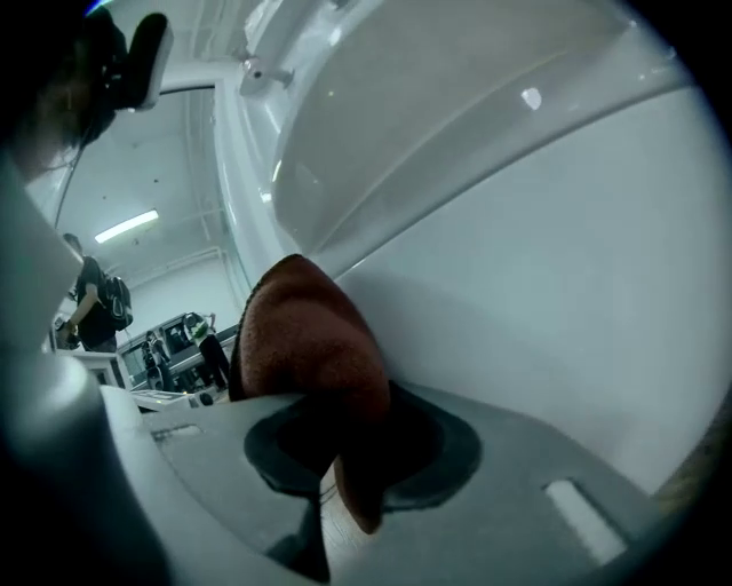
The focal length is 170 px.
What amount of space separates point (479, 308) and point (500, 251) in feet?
0.069

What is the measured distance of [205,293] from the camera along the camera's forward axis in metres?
3.139

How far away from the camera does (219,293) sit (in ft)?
10.875

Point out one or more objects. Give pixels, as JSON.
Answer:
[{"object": "cloth", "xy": [304, 342]}, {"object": "white panel", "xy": [515, 229]}, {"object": "person", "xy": [88, 302]}]

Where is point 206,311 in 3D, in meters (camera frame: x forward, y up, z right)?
(3.057, -0.418, -3.593)

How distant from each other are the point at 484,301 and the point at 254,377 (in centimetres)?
11.6

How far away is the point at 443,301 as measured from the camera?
0.064m

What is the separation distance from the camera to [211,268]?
11.000 feet

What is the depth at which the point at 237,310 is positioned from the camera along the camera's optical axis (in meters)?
3.444

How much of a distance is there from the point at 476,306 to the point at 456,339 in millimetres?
17

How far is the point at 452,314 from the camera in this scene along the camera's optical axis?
6.3cm

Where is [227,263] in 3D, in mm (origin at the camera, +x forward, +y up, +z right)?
(3563, 731, -3436)

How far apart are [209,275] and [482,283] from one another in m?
5.010

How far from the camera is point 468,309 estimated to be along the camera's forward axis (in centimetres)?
5.8

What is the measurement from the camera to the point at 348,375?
0.082 meters
